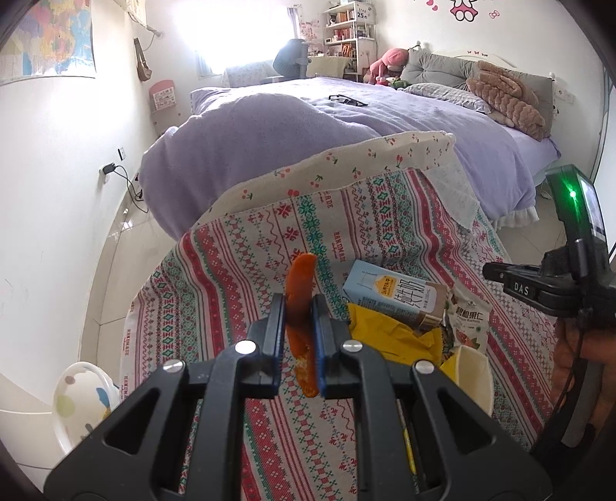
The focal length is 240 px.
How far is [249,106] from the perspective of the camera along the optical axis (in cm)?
24.2

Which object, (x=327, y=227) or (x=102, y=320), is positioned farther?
(x=102, y=320)

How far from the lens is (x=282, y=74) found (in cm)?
176.5

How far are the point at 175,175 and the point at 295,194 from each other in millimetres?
143

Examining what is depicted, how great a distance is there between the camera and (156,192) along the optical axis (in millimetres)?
249

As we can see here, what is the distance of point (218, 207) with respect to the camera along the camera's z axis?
0.830ft

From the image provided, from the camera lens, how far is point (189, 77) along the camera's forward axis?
212.7cm

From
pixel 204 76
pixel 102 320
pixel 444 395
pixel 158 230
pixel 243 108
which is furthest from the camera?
pixel 204 76

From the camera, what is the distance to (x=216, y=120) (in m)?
0.236

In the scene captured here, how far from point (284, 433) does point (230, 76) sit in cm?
277.1

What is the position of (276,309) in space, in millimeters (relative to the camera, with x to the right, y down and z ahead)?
(-10, 29, 101)

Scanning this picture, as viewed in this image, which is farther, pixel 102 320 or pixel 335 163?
pixel 102 320

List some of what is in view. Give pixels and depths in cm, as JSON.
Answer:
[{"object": "orange peel", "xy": [300, 305], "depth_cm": 10.9}]

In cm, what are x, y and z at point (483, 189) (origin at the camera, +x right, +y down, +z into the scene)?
(39.1, -11.4, 37.8)

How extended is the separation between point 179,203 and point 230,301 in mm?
139

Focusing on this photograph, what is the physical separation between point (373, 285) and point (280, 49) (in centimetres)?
232.3

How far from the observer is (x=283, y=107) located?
249 millimetres

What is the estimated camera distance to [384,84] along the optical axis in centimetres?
166.0
